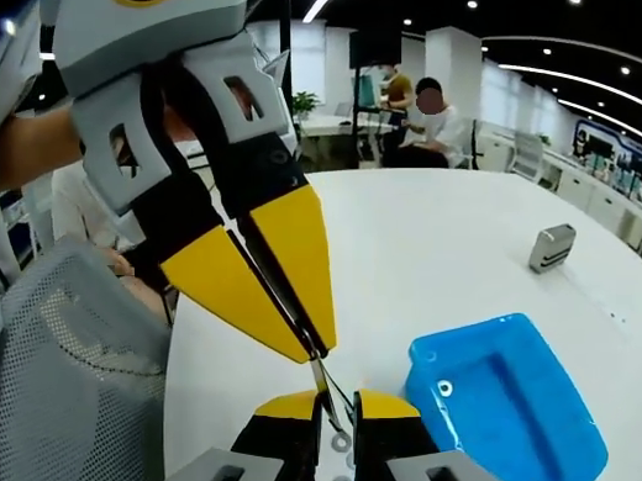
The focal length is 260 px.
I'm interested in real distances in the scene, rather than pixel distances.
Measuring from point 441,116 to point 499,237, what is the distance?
1641 mm

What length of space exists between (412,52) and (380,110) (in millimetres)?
3346

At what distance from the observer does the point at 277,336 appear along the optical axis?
0.071 meters

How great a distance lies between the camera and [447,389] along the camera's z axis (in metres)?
0.173

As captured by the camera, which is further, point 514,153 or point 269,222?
point 514,153

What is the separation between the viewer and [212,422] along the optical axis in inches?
6.16

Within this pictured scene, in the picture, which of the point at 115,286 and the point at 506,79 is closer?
the point at 115,286

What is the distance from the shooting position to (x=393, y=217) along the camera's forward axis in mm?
456

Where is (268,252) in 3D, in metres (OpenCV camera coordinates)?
(-0.015, 0.003, 0.075)

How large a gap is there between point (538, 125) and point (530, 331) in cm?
617.4

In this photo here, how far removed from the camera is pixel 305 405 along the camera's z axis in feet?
0.260

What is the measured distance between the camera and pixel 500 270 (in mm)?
312

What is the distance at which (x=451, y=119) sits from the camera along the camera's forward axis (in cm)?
161.3

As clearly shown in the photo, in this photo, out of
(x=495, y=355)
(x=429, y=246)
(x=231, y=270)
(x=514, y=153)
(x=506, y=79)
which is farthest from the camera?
(x=506, y=79)

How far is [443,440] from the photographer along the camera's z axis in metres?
0.109

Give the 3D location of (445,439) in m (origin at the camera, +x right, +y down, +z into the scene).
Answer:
(0.073, 0.118, 0.108)

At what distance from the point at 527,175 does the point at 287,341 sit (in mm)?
2955

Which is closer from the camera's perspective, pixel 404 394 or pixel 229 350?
pixel 404 394

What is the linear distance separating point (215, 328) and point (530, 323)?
0.303 m

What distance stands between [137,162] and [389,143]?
2.399 metres

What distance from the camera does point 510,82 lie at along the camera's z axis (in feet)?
10.940

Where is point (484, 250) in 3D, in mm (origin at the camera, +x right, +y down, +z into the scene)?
(259, 12, 356)

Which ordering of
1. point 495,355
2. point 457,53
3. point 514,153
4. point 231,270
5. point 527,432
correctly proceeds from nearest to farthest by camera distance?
point 231,270, point 527,432, point 495,355, point 514,153, point 457,53
